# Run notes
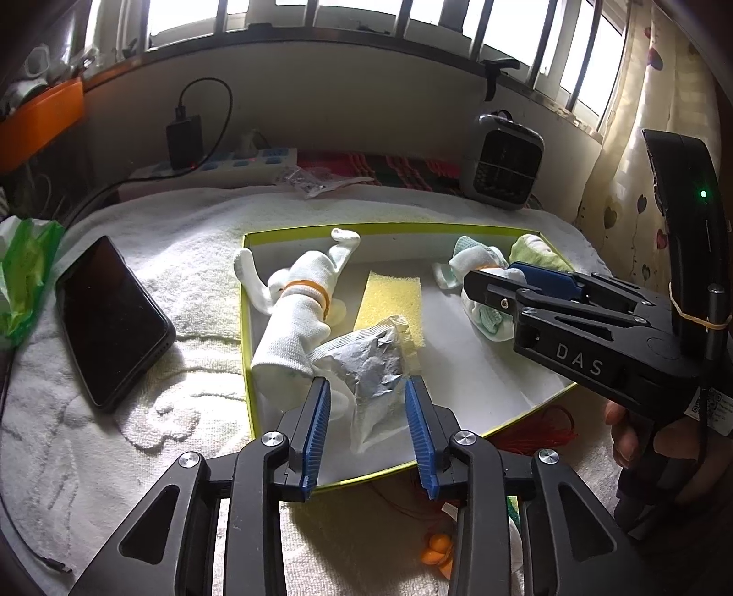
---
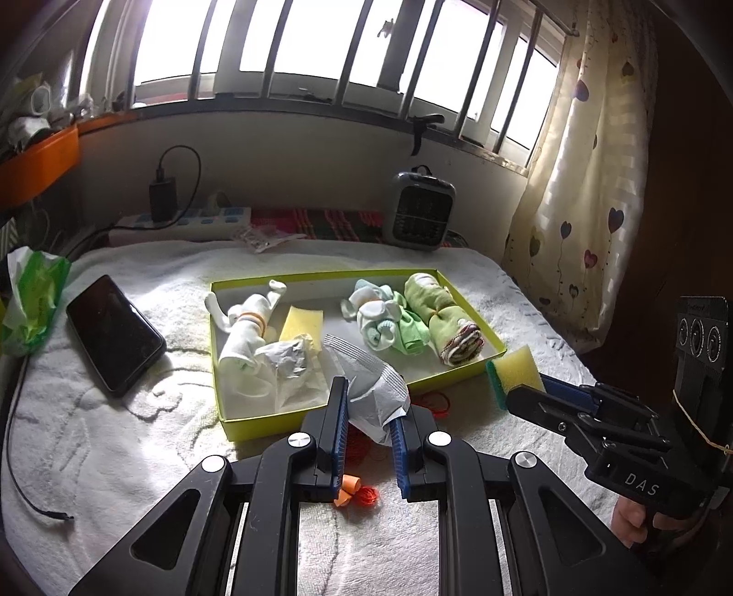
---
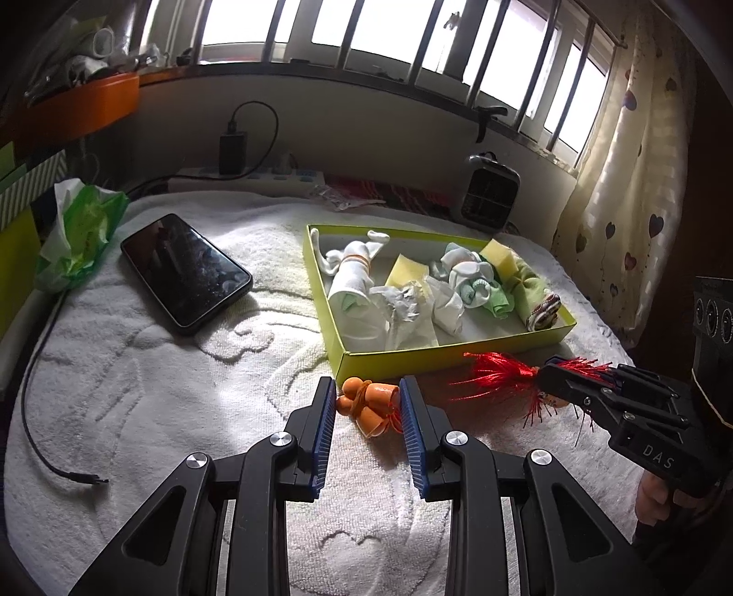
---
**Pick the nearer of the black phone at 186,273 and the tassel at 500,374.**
tassel

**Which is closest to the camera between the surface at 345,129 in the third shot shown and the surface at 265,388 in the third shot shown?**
surface at 265,388 in the third shot shown

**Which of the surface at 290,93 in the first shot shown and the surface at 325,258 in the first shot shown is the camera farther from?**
surface at 290,93 in the first shot shown

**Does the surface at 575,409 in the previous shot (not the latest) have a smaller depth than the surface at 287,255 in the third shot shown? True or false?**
true

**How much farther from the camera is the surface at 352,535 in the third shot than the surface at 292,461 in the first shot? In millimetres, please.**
44

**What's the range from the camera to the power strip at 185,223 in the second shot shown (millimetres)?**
361

